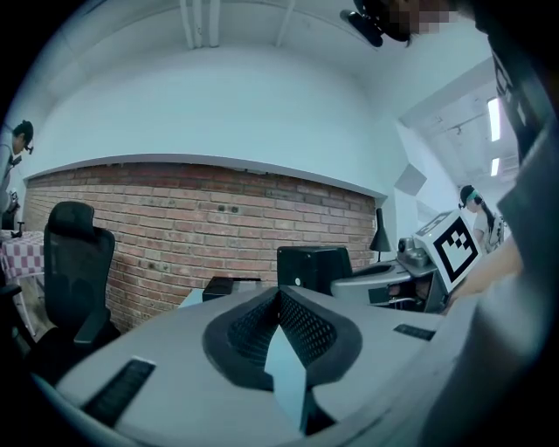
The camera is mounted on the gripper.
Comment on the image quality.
Fisheye distortion, dark corners, slightly soft

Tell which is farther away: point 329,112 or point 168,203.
It would be point 329,112.

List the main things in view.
Table, office chair, black box, lamp, black-and-white marker, people, walls

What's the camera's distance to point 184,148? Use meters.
That's 0.489 meters.

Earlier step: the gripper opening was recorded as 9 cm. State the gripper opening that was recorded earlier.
The recorded gripper opening was 9 cm.

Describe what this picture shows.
A wide-angle view from a gripper over a pale table shows an office chair, a black box and other equipment in a room with a brick and white wall, with people at the sides.

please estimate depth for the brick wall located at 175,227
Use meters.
0.571 meters or so.

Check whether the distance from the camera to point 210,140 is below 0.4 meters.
No.

